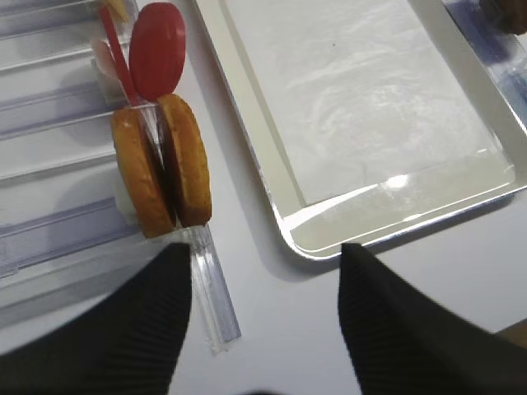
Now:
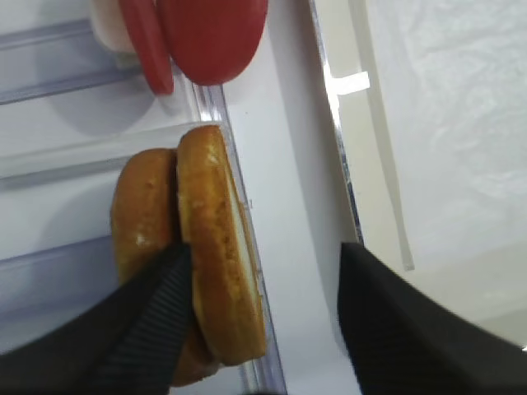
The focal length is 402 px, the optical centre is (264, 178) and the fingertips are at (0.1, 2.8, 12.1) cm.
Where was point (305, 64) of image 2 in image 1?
[218, 88]
